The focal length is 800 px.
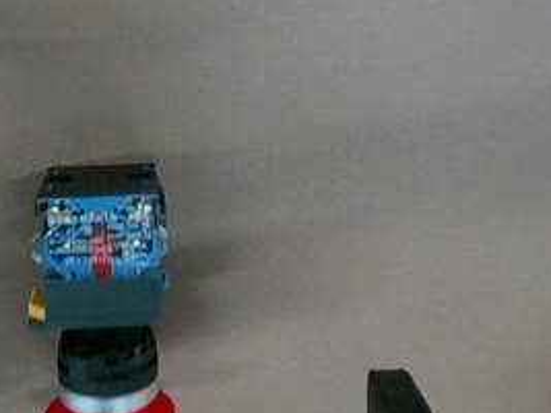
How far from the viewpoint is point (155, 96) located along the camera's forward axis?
228 mm

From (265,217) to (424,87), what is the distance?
6.1 cm

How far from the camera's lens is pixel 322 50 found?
231 millimetres

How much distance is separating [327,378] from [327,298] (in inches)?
1.11

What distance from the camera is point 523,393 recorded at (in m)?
0.281

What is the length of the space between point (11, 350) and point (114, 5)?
113 millimetres

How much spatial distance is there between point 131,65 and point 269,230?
6.6cm

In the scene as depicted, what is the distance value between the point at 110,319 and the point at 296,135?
75 millimetres

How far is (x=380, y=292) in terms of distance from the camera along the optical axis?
0.856 feet

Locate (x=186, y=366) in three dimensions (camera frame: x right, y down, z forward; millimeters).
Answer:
(-29, 50, 260)

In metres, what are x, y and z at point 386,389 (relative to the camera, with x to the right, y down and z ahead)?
(0.019, 0.031, 0.147)

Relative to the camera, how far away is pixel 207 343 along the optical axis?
25.9 cm

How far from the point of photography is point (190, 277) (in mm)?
250

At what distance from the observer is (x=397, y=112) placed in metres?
0.241

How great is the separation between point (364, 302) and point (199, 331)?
5.3 centimetres

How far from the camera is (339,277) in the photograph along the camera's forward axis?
257mm

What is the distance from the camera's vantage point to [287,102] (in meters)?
0.235

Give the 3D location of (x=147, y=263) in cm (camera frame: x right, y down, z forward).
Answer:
(-3.5, 1.5, 21.6)
